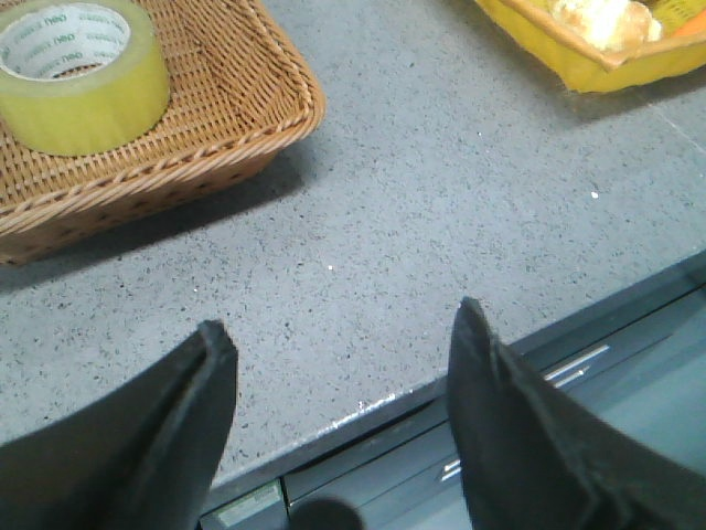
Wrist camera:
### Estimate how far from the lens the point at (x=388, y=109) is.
42.3 centimetres from the camera.

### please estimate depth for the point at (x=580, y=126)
Roughly 42.1 centimetres.

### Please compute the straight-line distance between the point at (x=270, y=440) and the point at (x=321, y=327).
approx 6.7 centimetres

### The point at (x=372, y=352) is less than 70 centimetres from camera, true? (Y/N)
Y

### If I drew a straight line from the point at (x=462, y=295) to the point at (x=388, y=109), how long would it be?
That's roughly 17.0 centimetres.

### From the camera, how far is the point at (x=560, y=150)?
It's 40.4 centimetres away.

